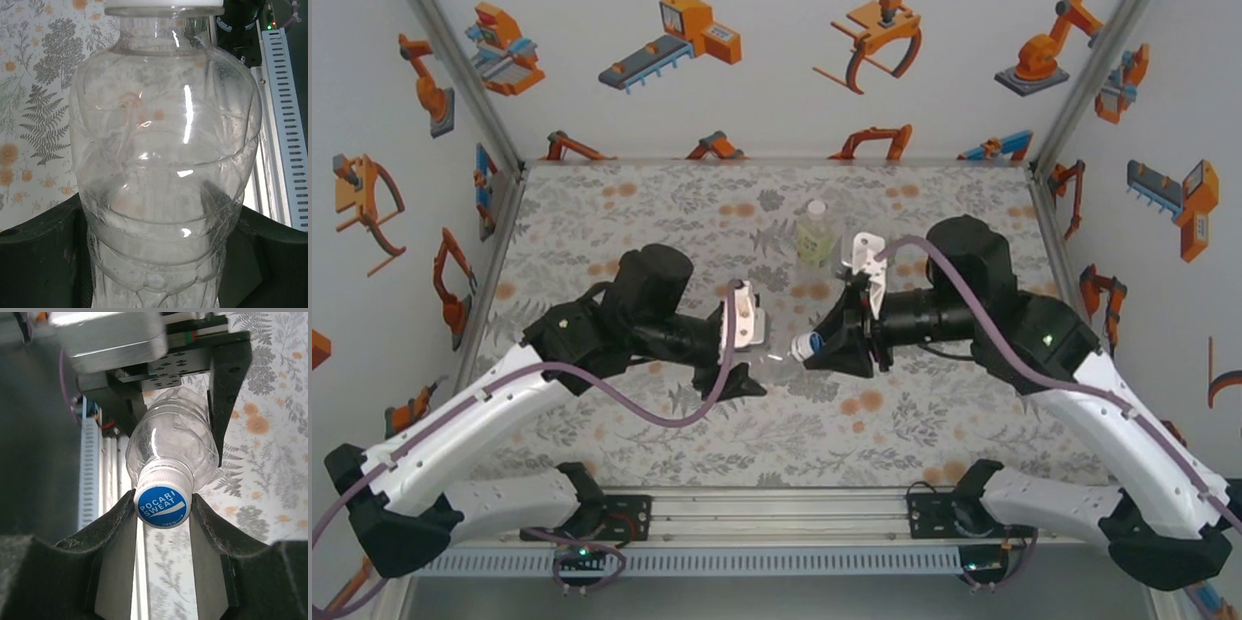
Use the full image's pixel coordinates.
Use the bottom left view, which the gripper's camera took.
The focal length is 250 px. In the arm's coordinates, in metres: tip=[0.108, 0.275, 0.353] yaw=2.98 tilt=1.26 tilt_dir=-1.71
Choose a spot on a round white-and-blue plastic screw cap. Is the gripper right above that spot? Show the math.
Round white-and-blue plastic screw cap: at (161, 503)
Spot straight below the gripper: (164, 497)
Error right in the image ≈ 0.000 m
Error up in the image ≈ -0.008 m
Image right, in the arm's axes = (cos(yaw), sin(yaw)) = (cos(2.98), sin(2.98)) = (-0.987, 0.161)
Image up, in the arm's axes = (-sin(yaw), cos(yaw)) = (-0.161, -0.987)
Move = error right * image right + error up * image up = 0.000 * (-0.987, 0.161) + (-0.008) * (-0.161, -0.987) = (0.001, 0.008) m
New position = tip + move = (0.108, 0.275) + (0.001, 0.008) = (0.109, 0.283) m
Length of the move = sqrt(0.001^2 + 0.008^2) = 0.008 m
Lined up (within 0.02 m)? 0.008 < 0.02, so yes
